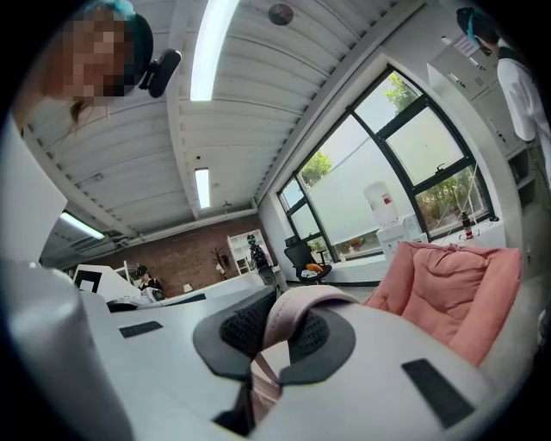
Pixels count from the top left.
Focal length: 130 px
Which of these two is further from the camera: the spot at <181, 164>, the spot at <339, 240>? The spot at <339, 240>.
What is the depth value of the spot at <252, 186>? 11.1 feet.
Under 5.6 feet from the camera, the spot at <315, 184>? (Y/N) N.
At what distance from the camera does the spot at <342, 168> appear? 6.5 feet.
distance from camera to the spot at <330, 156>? 6.9 feet.
